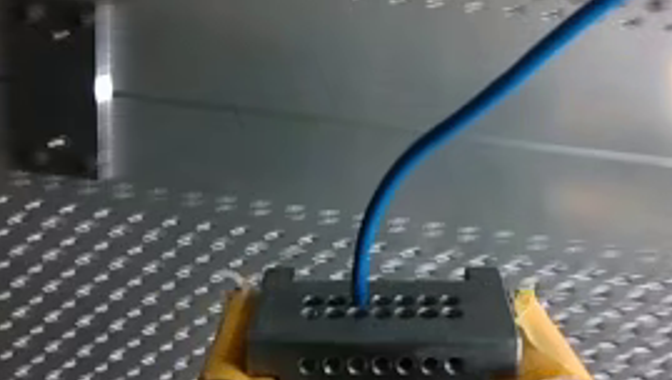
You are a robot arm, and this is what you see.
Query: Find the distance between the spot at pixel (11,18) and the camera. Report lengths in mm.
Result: 422
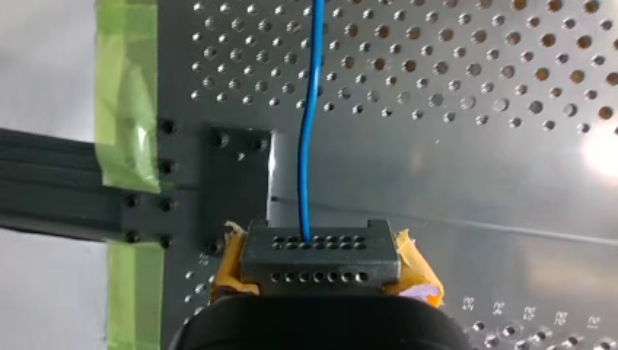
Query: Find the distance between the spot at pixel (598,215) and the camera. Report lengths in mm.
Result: 279
